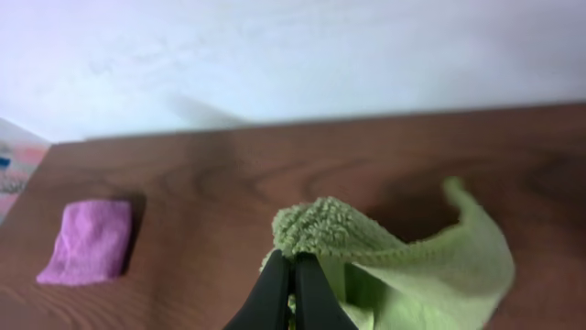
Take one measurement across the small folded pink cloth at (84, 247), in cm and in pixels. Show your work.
Actual span ≈ 13.2 cm
Edges: (76, 285), (96, 200)
Apparent span = √((96 - 76)² + (285 - 200)²) = 87 px
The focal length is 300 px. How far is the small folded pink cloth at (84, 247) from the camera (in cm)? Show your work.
Distance = focal length · actual span / apparent span = 300 · 13.2 / 87 = 45.5 cm
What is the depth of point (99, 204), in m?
0.479
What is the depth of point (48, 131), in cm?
88.9
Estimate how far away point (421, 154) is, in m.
0.346
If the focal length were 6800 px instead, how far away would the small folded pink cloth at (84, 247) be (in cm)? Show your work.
Distance = focal length · actual span / apparent span = 6800 · 13.2 / 87 = 1031.7 cm
